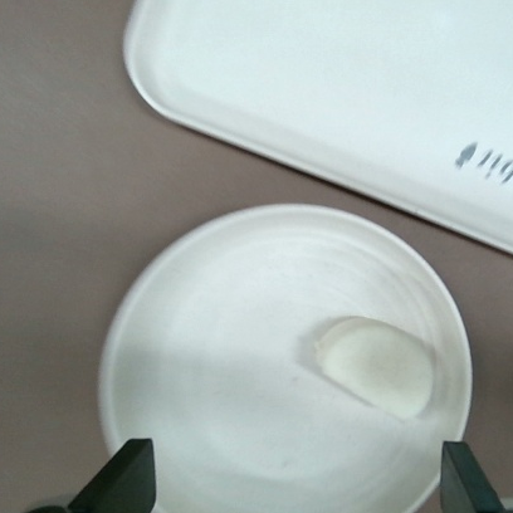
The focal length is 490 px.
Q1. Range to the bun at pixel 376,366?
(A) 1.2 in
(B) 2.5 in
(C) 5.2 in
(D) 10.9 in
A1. D

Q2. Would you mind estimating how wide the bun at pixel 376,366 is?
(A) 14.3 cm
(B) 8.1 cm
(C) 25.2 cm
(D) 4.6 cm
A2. D

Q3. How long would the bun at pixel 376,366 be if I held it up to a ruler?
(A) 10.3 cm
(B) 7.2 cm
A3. B

